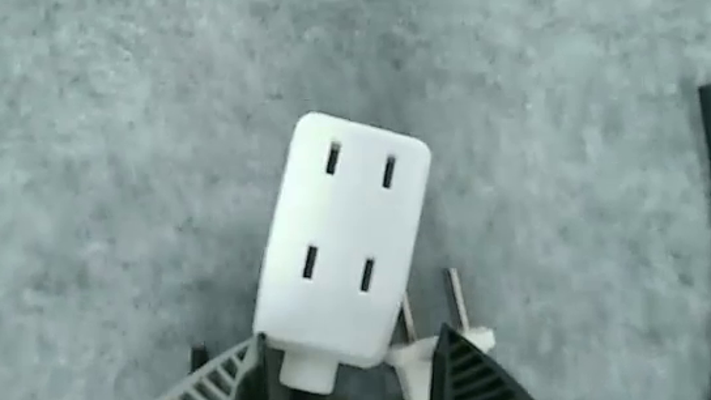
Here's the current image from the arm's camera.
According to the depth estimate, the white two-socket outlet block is five inches from the camera.
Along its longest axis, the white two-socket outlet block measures two inches.
